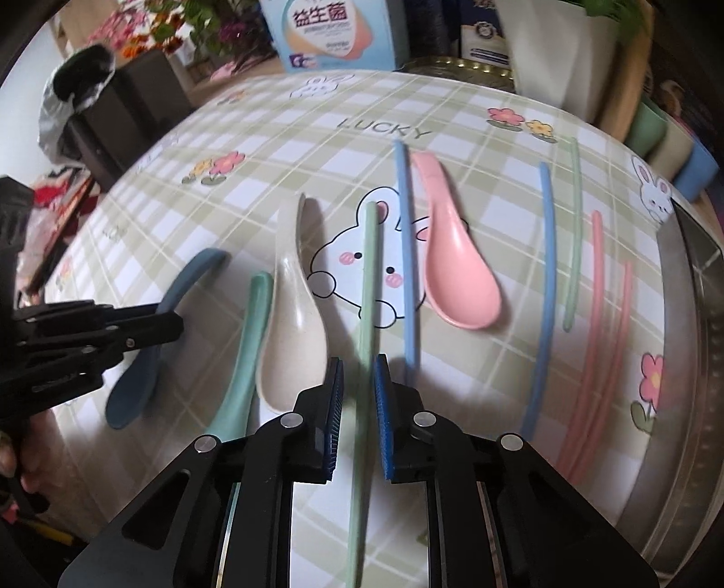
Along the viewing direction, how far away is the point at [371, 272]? Estimated at 6.1 in.
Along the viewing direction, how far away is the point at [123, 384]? Estimated at 5.0 in.
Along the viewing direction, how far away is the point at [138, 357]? Estimated at 5.3 in.
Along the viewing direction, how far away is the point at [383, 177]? Estimated at 7.5 in.
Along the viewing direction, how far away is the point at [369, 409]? Estimated at 4.9 in.
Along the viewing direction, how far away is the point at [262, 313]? Estimated at 5.7 in.
